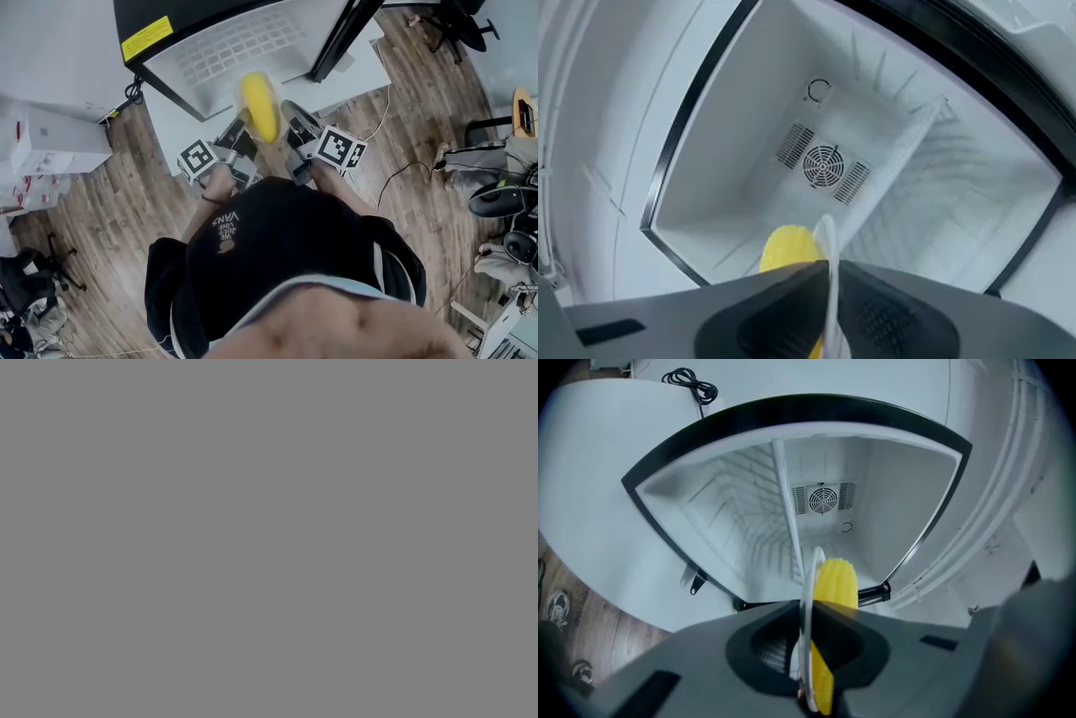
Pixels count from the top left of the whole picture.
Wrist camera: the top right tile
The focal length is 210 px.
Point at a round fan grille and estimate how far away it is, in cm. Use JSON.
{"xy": [826, 164], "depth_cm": 40.9}
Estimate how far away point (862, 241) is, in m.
0.416
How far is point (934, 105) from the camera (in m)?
0.241
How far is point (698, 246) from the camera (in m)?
0.268
